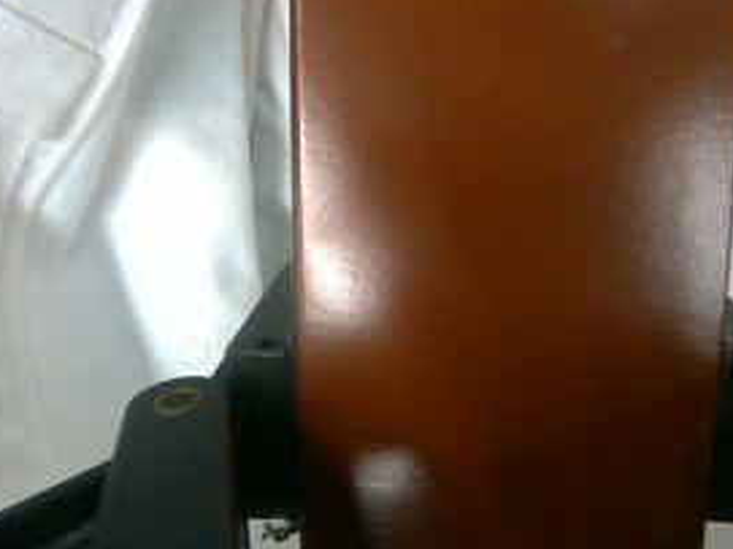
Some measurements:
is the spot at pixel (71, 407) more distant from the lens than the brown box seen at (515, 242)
Yes.
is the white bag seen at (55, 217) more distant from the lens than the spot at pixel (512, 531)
Yes.
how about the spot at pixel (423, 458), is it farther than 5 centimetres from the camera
Yes.
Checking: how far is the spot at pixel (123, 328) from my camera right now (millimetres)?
179 millimetres.
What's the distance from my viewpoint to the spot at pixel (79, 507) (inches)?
2.8 inches.
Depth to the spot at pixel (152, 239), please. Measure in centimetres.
18.3 centimetres.
